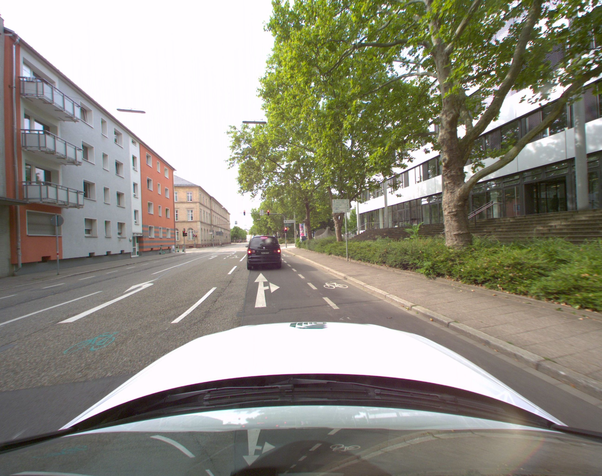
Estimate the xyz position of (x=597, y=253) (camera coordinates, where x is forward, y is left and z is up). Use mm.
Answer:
(4180, -5420, -312)

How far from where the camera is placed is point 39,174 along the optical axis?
535 inches

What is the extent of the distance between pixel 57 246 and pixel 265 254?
11.3 meters

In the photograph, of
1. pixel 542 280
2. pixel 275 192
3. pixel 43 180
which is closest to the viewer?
pixel 542 280

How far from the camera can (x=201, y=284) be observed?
7809 millimetres

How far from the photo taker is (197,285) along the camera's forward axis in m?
7.71

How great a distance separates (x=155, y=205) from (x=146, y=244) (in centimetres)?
533

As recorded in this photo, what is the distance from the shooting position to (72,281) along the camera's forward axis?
10.1 metres

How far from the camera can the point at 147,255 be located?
83.1 feet

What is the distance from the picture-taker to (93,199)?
17226mm

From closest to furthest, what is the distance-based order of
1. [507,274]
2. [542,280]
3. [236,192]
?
[542,280] < [507,274] < [236,192]

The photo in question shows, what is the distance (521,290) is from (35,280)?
18.3m

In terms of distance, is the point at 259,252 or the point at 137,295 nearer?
the point at 137,295

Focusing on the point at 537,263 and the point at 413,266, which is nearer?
the point at 537,263

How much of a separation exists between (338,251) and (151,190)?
2440cm

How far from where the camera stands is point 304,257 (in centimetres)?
1680

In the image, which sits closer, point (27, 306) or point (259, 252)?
point (27, 306)

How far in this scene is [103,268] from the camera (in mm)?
14682

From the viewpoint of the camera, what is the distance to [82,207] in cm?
1457

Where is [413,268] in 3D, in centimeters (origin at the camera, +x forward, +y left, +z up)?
(802, -387, -110)

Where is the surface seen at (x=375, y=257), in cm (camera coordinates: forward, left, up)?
(1033, -324, -96)

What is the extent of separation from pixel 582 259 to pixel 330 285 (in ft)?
18.0

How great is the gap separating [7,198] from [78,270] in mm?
4785
